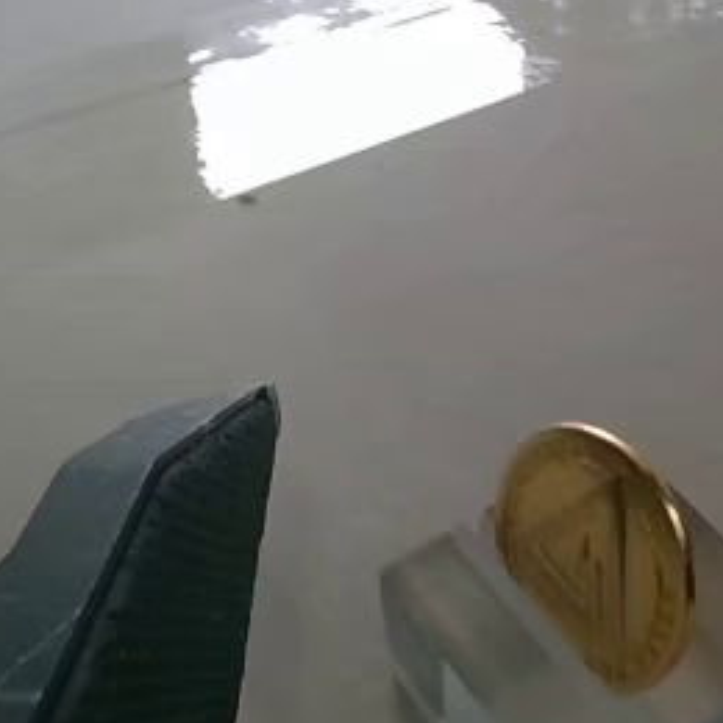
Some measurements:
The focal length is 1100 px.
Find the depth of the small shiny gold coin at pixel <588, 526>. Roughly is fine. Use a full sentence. The depth of the small shiny gold coin at pixel <588, 526> is 11cm.
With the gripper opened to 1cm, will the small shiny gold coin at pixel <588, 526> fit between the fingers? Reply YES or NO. NO
